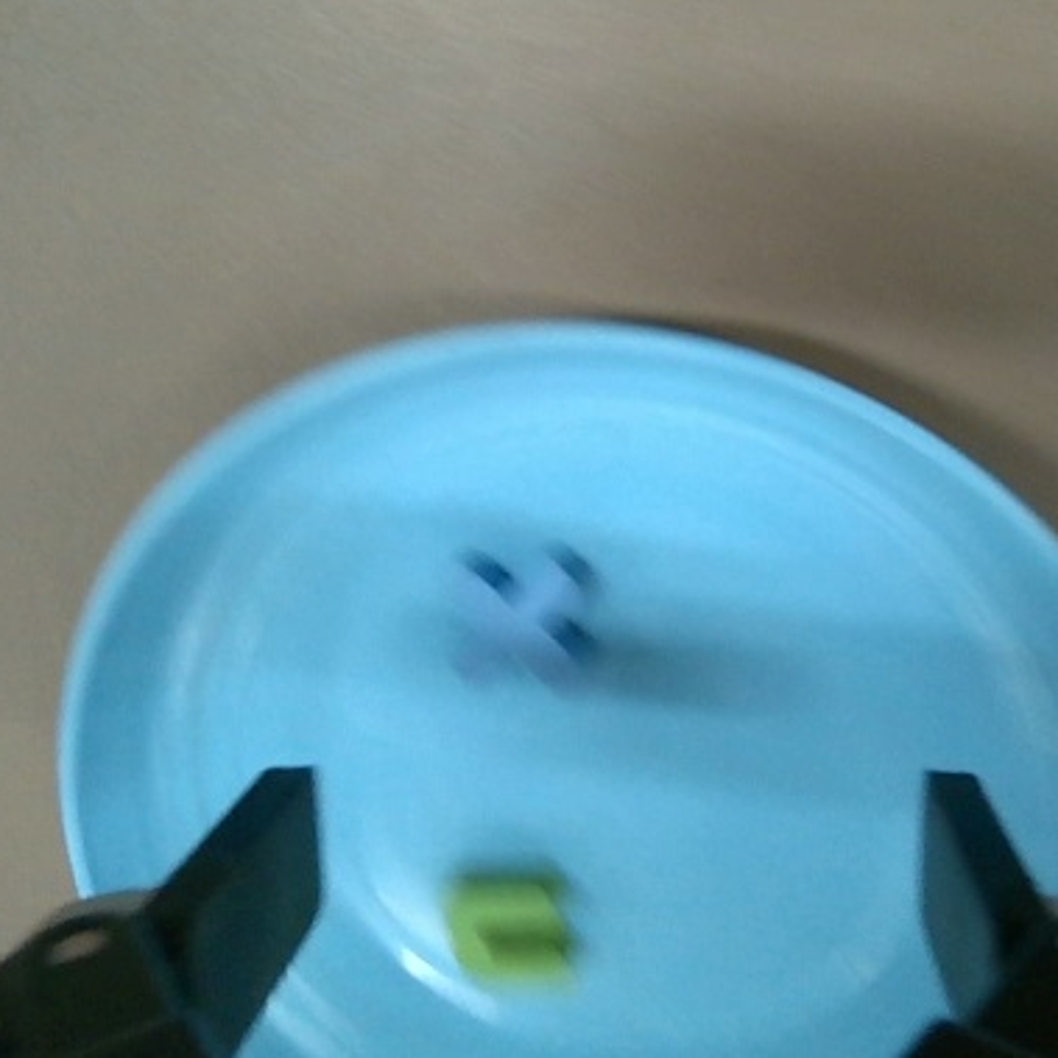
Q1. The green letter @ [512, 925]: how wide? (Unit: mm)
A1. 24 mm.

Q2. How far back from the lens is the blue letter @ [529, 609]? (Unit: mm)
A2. 198 mm.

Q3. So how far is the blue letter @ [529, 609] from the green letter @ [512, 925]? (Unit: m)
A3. 0.066 m.

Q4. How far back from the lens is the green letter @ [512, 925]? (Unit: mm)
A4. 211 mm.

